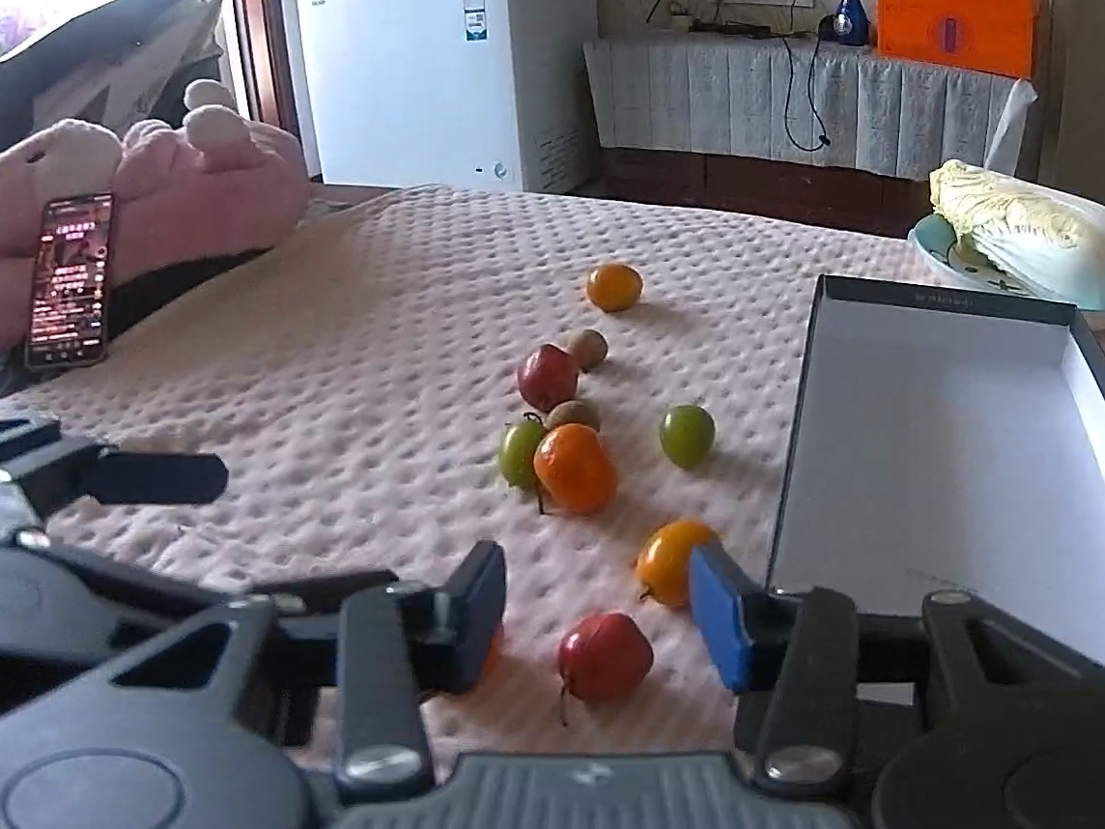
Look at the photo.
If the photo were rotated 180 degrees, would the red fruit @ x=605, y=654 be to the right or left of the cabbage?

right

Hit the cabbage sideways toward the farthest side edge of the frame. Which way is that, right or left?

left

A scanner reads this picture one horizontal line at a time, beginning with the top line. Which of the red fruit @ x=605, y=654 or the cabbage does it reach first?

the cabbage

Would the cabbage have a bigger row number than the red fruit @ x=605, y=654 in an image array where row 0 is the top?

no

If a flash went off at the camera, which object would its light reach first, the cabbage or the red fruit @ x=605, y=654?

the red fruit

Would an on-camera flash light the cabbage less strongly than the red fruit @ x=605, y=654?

yes

